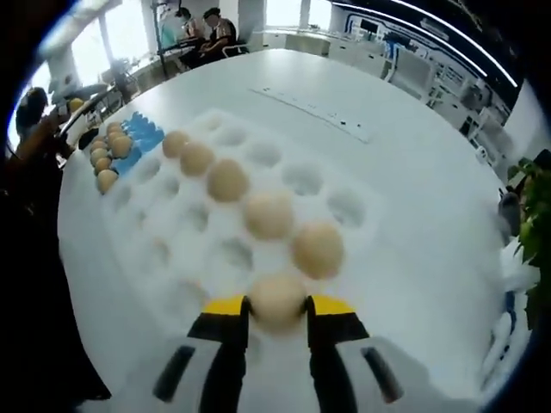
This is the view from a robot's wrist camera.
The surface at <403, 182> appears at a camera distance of 22.6 cm.
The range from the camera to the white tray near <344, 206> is 16.8 cm.
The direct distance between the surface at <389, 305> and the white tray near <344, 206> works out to 11.6 cm.
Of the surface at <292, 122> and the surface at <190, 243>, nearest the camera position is the surface at <190, 243>.
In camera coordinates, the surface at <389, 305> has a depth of 14.3 cm.
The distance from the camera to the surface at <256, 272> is 13.2 cm.
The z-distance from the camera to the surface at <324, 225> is 13.1 cm.
